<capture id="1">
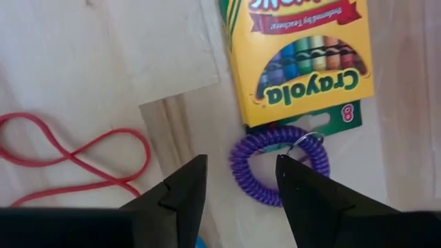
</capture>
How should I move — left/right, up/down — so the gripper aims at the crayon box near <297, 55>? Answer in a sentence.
Move the gripper 27 millimetres to the right and 49 millimetres up.
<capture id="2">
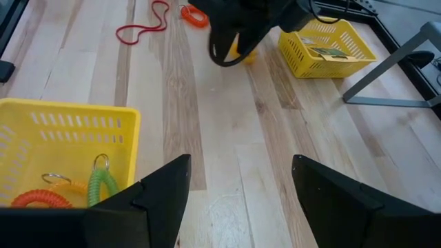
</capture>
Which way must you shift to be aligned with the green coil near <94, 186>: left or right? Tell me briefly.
Hmm, left.
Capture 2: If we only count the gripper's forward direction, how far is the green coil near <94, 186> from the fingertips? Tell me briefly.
That'd be 69 millimetres.
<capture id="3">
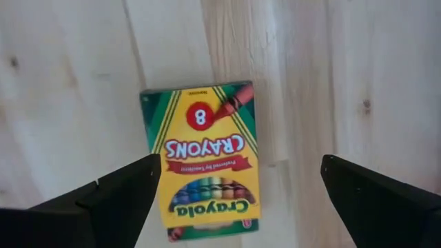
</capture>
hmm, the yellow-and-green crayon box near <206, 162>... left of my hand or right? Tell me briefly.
Going by the photo, left.
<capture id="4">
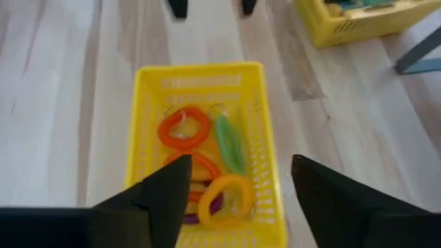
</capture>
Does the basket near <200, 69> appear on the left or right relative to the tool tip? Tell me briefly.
Left, judging by the image.
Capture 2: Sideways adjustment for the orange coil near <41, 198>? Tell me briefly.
152 millimetres to the left or so.
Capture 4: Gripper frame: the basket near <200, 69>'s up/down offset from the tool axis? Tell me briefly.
Moving 32 millimetres up aligns it.
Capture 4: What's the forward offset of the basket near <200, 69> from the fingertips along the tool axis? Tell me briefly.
Around 107 millimetres forward.
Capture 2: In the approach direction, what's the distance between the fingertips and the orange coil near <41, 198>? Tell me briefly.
48 millimetres.
